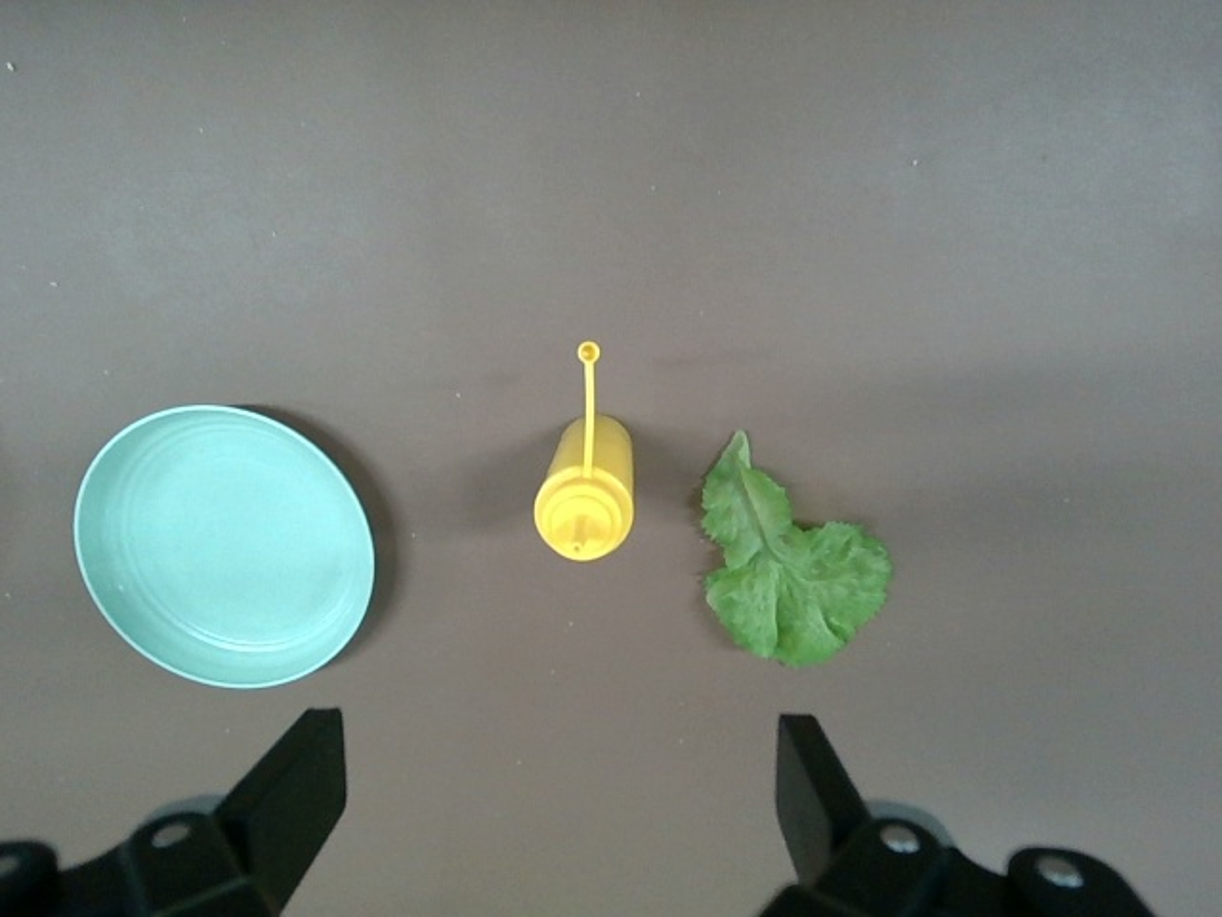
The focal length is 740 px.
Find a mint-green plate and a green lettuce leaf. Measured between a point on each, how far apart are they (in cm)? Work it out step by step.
Mint-green plate: pixel (226, 543), depth ~ 50.2 cm
Green lettuce leaf: pixel (795, 591), depth ~ 49.9 cm
Gap across the image ~ 38.9 cm
Depth gap = 50.2 - 49.9 = 0.3 cm
Distance = sqrt(gap across the image**2 + depth gap**2) = sqrt(38.9**2 + 0.3**2) = 38.9 cm
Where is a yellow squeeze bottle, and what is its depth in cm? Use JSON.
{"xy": [583, 505], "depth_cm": 34.0}
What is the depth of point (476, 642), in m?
0.52
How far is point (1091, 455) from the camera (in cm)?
48.3
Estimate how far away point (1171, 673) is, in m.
0.52
